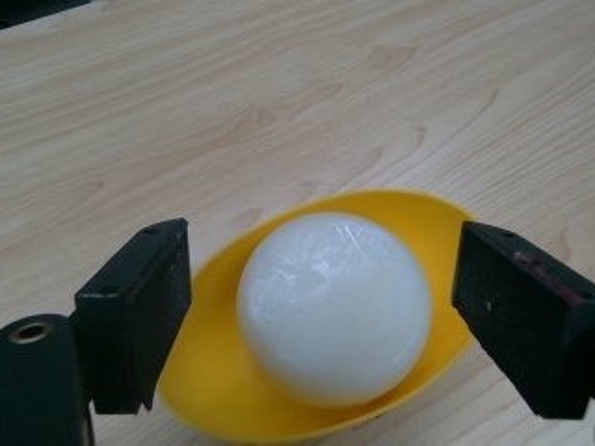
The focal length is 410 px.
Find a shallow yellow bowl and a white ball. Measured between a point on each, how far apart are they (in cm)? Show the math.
Shallow yellow bowl: pixel (408, 216), depth: about 16.2 cm
White ball: pixel (335, 305), depth: about 12.6 cm
Difference across the image: about 4.4 cm
Depth difference = 16.2 - 12.6 = 3.6 cm
Total distance = sqrt(difference across the image^2 + depth difference^2) = sqrt(4.4^2 + 3.6^2) = 5.7 cm
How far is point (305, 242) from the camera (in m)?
0.138
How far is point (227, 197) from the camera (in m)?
0.225
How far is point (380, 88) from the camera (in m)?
0.269
